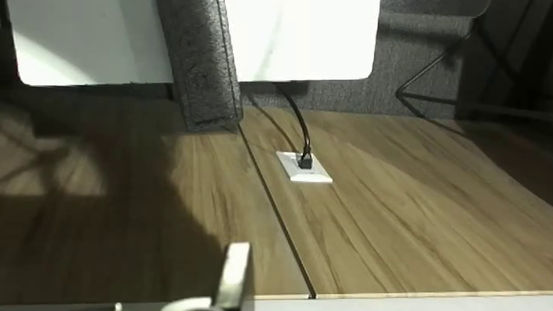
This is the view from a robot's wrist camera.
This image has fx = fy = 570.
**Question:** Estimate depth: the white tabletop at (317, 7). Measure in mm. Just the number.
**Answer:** 490

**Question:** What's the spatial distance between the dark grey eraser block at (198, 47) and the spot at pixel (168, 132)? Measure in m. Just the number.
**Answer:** 0.818

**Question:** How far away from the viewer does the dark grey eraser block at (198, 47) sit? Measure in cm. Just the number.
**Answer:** 46.8

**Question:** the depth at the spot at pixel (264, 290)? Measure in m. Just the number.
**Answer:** 0.727

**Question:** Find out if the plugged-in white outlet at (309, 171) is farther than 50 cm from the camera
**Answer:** yes

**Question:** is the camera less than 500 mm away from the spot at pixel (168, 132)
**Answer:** no

